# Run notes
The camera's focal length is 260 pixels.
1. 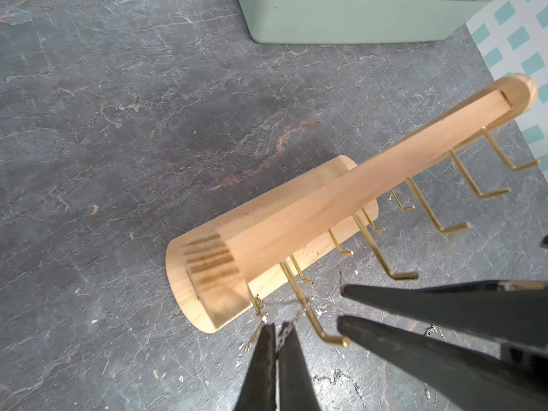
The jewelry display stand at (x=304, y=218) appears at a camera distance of 3.8 inches.
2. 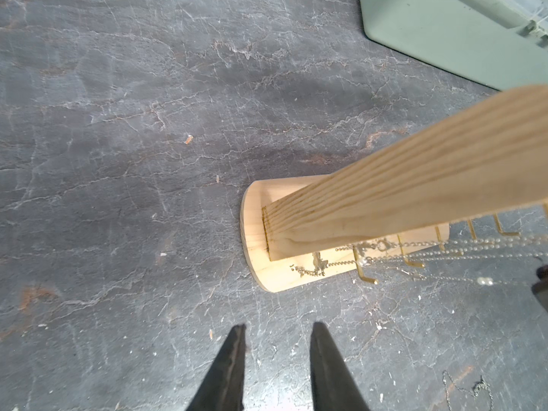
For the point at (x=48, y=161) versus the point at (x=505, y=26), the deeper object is the point at (x=505, y=26).
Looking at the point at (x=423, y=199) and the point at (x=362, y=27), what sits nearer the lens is the point at (x=423, y=199).
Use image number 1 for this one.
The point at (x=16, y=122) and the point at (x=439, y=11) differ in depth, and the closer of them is the point at (x=16, y=122).
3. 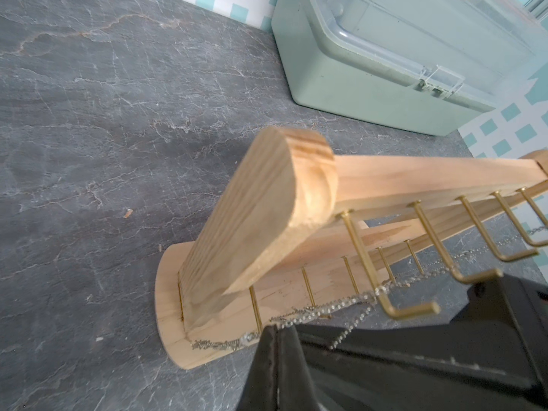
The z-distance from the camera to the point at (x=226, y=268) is 3.7 inches.
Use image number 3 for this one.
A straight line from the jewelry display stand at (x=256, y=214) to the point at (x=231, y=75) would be 13.2 inches long.
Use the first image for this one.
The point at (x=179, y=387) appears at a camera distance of 8.7 inches.
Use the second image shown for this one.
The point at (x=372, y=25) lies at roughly 12.3 inches from the camera.
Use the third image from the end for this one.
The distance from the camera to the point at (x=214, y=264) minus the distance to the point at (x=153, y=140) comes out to -7.8 inches.
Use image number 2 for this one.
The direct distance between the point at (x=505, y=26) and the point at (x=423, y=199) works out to 14.5 inches.
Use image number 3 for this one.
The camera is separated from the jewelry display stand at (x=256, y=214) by 2.7 inches.
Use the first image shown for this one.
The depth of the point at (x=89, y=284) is 8.6 inches.
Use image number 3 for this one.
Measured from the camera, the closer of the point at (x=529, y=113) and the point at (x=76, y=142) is the point at (x=76, y=142).
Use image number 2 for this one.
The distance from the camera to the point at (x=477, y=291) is 12.3 inches.
